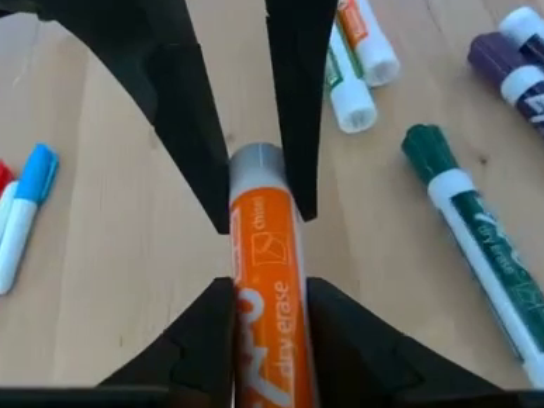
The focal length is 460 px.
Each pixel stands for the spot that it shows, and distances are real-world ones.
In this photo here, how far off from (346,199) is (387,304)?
2.05 inches

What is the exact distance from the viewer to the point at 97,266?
8.58 inches

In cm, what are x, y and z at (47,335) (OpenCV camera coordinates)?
(-10.7, 6.2, 20.4)

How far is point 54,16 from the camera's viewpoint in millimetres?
96

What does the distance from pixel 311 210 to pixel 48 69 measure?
0.259 metres

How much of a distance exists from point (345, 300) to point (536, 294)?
10.5cm

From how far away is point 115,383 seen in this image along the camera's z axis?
58 mm

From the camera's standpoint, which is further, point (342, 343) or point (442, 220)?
point (442, 220)

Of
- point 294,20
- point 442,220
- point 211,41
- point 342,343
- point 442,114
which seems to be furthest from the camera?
point 211,41

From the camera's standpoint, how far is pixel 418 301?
0.186 metres

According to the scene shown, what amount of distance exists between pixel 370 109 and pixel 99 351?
0.549 ft

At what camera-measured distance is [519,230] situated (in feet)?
0.635

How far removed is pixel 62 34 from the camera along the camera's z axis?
0.314 m

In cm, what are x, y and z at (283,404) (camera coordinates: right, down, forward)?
(0.2, 3.5, 7.9)

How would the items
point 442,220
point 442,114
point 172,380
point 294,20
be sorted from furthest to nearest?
point 442,114 > point 442,220 > point 294,20 > point 172,380

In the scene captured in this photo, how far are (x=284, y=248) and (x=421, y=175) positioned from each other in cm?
12.0

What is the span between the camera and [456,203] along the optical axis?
0.607 feet

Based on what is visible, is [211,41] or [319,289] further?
[211,41]

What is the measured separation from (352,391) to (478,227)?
0.399 feet

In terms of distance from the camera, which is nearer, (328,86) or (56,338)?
(56,338)

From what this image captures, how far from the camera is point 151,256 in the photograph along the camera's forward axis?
0.708 ft

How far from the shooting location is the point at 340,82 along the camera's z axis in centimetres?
22.7

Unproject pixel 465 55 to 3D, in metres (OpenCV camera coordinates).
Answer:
(0.097, -0.075, 0.242)
